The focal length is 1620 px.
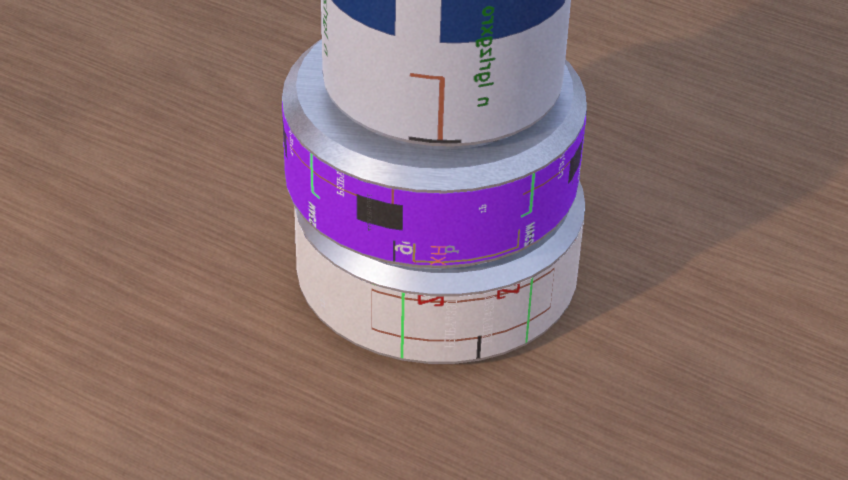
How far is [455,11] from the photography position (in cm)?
39.4

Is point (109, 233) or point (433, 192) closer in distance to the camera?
point (433, 192)

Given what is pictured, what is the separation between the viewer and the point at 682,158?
541mm

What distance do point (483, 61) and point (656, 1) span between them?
0.745 feet

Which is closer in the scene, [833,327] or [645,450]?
[645,450]

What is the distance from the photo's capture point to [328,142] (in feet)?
1.407

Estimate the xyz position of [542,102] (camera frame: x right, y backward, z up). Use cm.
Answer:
(3.1, -42.7, 3.6)

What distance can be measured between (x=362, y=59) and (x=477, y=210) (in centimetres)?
5.0

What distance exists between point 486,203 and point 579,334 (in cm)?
6.9

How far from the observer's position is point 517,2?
15.66 inches

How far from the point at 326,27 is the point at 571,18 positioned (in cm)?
20.0

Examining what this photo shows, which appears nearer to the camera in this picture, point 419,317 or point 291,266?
point 419,317

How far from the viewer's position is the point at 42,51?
58.0 cm

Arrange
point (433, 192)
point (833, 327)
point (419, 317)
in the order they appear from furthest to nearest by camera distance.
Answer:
point (833, 327) > point (419, 317) > point (433, 192)

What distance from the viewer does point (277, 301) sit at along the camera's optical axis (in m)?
0.483

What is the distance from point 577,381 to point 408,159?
86mm

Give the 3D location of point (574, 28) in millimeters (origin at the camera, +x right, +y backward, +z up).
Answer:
(56, -599, 78)

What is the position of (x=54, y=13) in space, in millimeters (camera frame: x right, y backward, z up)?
(-137, -599, 84)

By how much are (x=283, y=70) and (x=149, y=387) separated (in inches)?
6.27

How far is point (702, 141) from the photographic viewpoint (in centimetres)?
54.8

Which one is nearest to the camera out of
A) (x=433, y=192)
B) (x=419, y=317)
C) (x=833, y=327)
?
(x=433, y=192)

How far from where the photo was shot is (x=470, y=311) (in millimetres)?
447

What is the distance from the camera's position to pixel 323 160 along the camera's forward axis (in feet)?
1.406
